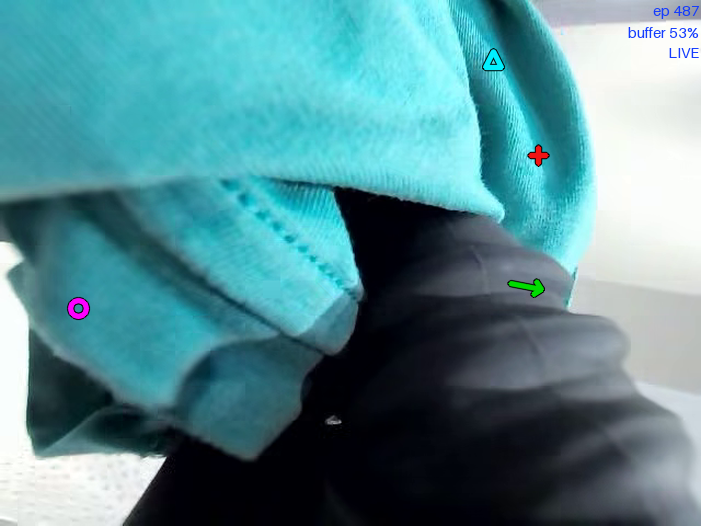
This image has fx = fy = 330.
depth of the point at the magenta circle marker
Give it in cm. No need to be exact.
Approximately 5 cm
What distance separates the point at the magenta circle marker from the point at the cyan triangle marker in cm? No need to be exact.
Approximately 10 cm
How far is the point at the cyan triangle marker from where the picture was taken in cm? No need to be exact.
Approximately 8 cm
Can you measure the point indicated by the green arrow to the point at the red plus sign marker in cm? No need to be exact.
Approximately 4 cm
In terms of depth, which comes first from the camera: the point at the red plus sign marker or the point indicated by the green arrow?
The point indicated by the green arrow
